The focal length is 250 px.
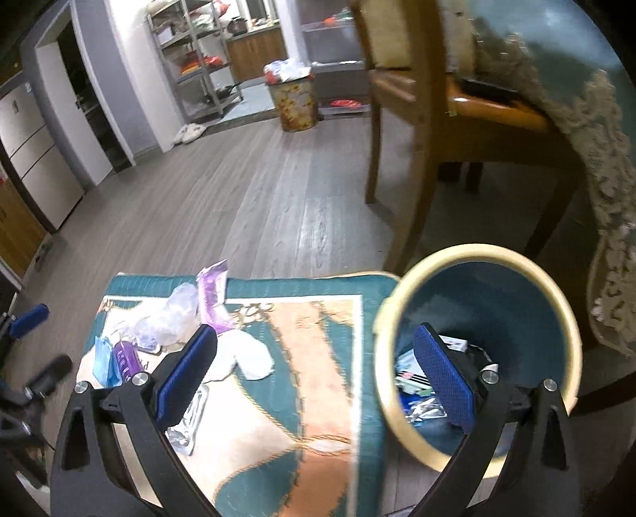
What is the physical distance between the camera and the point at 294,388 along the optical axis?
22.3cm

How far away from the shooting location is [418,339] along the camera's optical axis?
10.4 centimetres

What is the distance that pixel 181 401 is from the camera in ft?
0.224

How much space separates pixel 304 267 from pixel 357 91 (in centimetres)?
113.2

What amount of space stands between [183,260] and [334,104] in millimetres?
1100

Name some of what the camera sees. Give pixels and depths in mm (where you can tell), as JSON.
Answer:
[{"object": "teal lace-edged cloth", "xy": [608, 159]}, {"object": "wooden chair", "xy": [406, 100], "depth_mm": 251}, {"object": "purple wrapper", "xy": [215, 298], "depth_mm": 292}, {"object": "full flowered bin", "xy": [294, 103], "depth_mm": 1012}, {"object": "clear plastic bag", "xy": [175, 314]}, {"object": "purple packet", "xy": [127, 360], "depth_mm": 236}]

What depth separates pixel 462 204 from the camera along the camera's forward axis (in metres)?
0.652

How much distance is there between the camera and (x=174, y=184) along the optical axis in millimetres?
1068

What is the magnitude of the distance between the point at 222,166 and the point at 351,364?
1115 millimetres

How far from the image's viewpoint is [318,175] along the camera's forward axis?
0.845m

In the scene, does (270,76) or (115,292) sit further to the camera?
(270,76)

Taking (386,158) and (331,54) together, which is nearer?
(386,158)

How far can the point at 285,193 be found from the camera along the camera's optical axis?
0.812 m

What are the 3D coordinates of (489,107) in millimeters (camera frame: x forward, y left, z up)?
(187, -201, 177)

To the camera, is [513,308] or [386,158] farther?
[386,158]

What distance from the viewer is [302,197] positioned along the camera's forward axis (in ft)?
2.558

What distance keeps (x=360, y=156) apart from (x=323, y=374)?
2.822 ft

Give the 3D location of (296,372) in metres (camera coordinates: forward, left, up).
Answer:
(0.233, 0.020, -0.116)
